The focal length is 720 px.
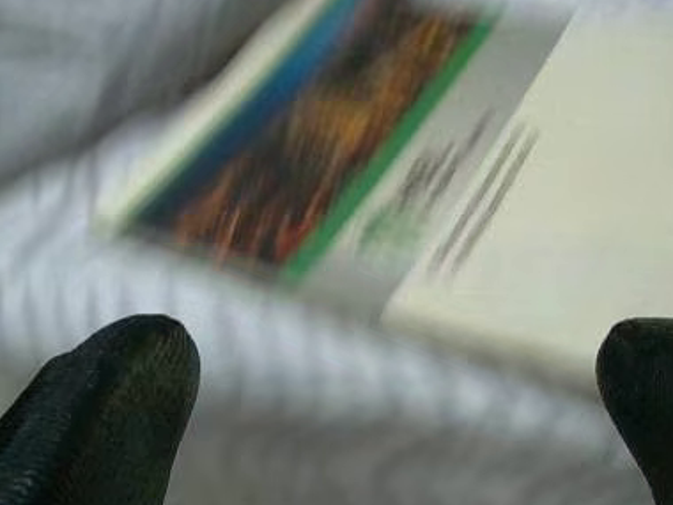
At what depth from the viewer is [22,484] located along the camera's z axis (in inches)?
2.38

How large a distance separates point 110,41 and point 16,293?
128 millimetres

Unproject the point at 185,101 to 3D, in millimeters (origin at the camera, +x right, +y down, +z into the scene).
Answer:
(-75, -74, 363)

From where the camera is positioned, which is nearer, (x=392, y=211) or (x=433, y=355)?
(x=433, y=355)

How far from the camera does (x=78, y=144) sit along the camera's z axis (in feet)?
1.11

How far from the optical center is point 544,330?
222 millimetres

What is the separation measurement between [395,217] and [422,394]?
0.253ft

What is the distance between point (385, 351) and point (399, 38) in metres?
0.20

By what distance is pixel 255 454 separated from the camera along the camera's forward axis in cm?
26.1

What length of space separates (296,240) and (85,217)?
0.10 metres

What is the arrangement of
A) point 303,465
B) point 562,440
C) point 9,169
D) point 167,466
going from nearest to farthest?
point 167,466
point 562,440
point 303,465
point 9,169

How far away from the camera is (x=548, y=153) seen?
285 mm

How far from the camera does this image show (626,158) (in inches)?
10.70

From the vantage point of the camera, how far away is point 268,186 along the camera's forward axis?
1.001 ft

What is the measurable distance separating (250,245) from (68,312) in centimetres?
7.8

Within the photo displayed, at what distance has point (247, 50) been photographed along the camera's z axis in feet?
1.22

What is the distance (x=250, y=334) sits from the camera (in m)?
0.26

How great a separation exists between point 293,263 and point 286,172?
0.183 feet

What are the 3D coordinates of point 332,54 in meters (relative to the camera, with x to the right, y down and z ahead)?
(-0.002, -0.100, 0.369)

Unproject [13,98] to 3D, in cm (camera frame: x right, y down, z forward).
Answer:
(-14.8, -7.0, 33.5)

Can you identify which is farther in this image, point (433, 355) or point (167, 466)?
point (433, 355)

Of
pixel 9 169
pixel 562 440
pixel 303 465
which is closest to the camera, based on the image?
pixel 562 440

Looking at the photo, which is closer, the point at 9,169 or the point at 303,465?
the point at 303,465
